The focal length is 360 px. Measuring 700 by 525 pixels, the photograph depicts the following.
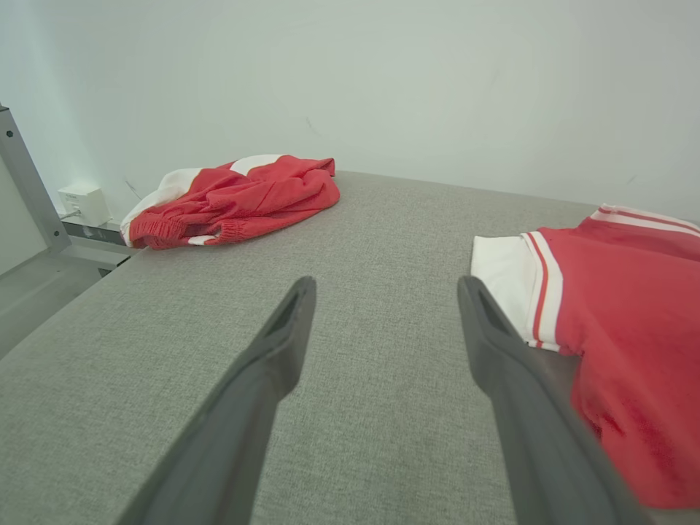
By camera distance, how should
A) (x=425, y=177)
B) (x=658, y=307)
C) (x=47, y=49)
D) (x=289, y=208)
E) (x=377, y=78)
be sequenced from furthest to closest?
(x=47, y=49)
(x=425, y=177)
(x=377, y=78)
(x=289, y=208)
(x=658, y=307)

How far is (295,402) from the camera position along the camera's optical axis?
0.663 ft

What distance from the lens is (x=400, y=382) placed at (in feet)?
0.682

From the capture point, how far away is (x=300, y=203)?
370 mm

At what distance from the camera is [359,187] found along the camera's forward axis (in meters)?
0.450

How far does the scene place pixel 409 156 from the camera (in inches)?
25.04

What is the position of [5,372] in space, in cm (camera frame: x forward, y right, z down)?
(24.0, -23.0, 7.4)

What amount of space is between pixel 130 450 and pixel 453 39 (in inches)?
24.79

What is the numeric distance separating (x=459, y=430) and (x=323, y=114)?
595mm

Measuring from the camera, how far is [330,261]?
11.95 inches

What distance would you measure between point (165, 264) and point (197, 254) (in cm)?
2.8

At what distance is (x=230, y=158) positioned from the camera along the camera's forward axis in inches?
29.02

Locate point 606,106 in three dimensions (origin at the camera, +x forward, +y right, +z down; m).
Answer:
(0.512, 0.401, -0.246)

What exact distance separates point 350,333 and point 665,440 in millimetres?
180

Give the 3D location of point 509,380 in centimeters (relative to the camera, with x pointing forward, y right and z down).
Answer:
(6.8, 3.3, 2.4)

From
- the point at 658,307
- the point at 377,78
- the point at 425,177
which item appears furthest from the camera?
the point at 425,177

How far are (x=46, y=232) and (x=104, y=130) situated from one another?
0.813ft

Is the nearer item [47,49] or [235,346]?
[235,346]

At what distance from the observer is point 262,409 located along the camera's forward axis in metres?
0.074

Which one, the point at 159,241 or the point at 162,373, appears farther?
the point at 159,241

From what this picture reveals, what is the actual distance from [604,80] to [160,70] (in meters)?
0.772

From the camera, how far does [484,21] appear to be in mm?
513

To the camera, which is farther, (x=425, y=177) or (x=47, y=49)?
(x=47, y=49)
